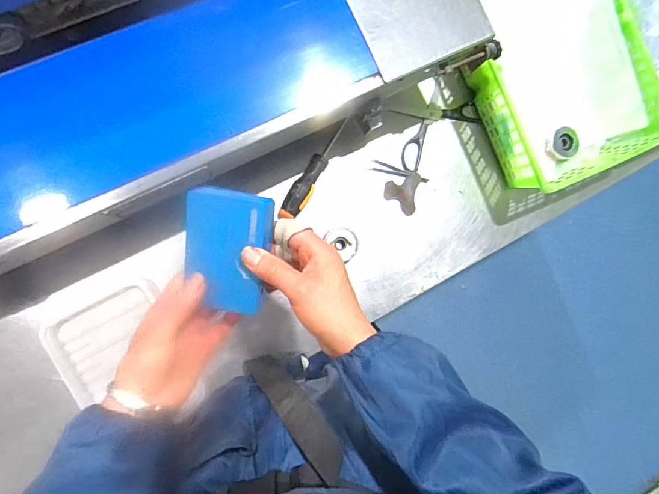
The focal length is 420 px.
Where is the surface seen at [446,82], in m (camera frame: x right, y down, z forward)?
(0.177, -0.249, 0.629)

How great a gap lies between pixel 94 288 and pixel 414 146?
46.6cm

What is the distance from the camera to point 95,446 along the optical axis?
1.037ft

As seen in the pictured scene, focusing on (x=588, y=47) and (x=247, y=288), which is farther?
(x=588, y=47)

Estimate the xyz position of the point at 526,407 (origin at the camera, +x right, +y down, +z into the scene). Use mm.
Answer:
(640, 520, 1370)

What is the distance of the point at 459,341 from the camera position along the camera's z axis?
4.579 feet

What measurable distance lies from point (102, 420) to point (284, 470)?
0.151 m

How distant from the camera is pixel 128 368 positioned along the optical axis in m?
0.351

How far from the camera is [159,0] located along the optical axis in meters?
0.434

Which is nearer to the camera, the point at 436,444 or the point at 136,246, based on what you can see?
the point at 436,444

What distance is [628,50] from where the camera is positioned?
22.67 inches

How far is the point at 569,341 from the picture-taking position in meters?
1.274

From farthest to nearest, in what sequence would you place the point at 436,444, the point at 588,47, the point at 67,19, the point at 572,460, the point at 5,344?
1. the point at 572,460
2. the point at 588,47
3. the point at 5,344
4. the point at 67,19
5. the point at 436,444

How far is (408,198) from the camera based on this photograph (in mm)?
602

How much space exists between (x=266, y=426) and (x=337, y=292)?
15.4 centimetres

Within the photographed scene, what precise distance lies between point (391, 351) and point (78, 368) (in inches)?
16.34

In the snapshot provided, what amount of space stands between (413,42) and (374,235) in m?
0.255

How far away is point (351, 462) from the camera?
0.372 meters

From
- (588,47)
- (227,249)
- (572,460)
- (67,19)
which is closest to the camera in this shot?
(227,249)

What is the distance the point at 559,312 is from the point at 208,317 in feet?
4.025

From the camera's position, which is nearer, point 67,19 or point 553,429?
point 67,19

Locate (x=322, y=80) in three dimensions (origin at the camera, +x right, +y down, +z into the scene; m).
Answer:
(-0.007, -0.184, 0.465)

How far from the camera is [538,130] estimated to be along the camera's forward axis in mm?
639
